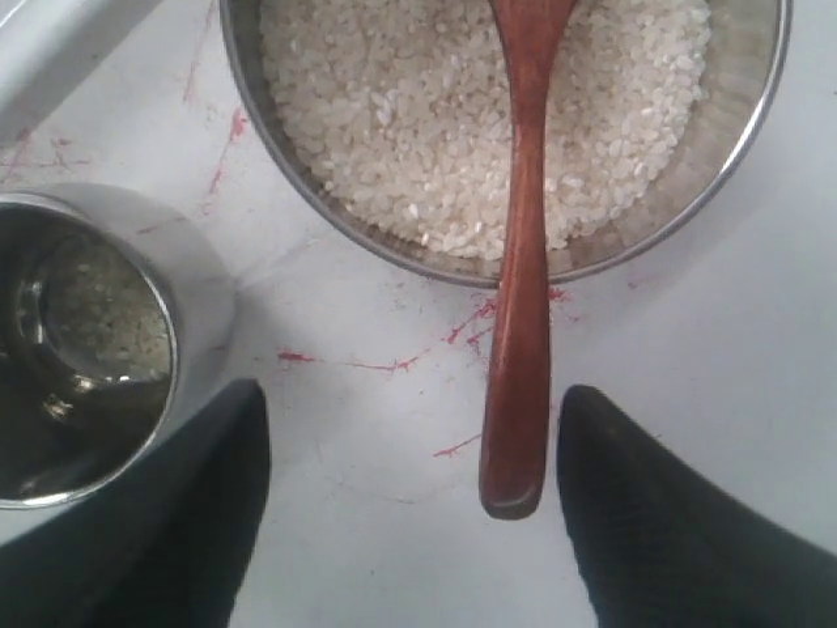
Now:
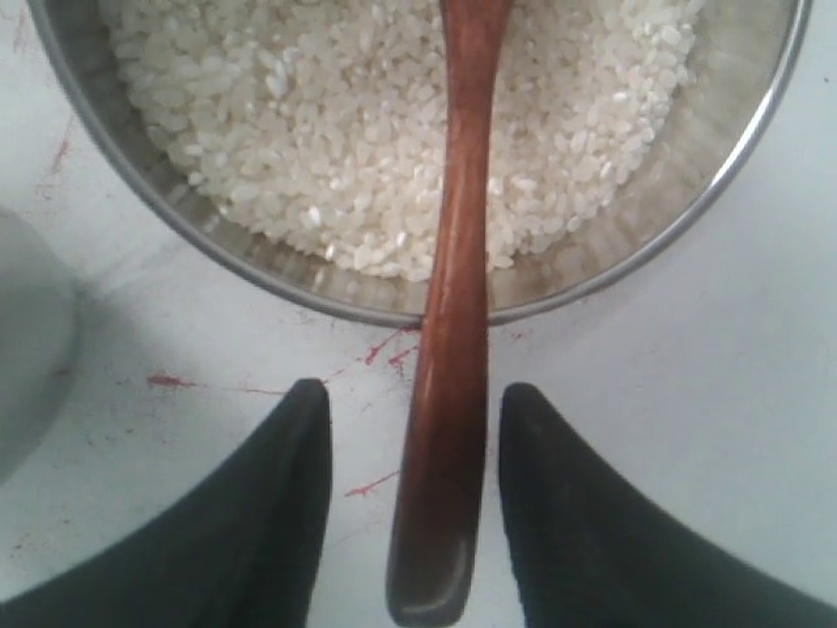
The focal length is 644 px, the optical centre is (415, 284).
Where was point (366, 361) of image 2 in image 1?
[449, 341]
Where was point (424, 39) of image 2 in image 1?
[490, 78]
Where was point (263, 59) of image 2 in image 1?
[374, 99]
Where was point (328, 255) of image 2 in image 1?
[424, 241]
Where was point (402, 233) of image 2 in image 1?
[478, 223]
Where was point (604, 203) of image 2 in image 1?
[639, 195]
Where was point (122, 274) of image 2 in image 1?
[259, 271]
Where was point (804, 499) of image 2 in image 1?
out of view
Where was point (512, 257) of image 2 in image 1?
[565, 239]
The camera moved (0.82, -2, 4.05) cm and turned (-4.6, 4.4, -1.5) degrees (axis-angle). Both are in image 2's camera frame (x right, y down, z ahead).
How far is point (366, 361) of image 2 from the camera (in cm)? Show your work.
Match in image 1: (449, 341)
Lens distortion: small
Corrected for the turn = (449, 341) rotated by (4.6, -4.4, 1.5) degrees = (399, 289)
Parallax in y = 289 − 361 = -72 px
Pixels from centre = 289 − 284 = 5 px
Depth = (focal length × move down − pixels from centre × move ahead) / parallax = (644 × (-2) − 5 × 4.05) / (-72) = (-1288 − 20.25) / (-72) = -1308.25 / (-72) = 18.2 cm
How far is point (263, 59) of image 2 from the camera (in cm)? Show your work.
Match in image 1: (374, 99)
Lens distortion: small
Corrected for the turn = (374, 99) rotated by (4.6, -4.4, 1.5) degrees = (328, 38)
Parallax in x = 328 − 263 = 65 px
Pixels from centre = 328 − 415 = -87 px
Depth = (focal length × move right − pixels from centre × move ahead) / parallax = (644 × 0.82 − (-87) × 4.05) / 65 = (528.08 − (-352.35)) / 65 = 880.43 / 65 = 13.5 cm
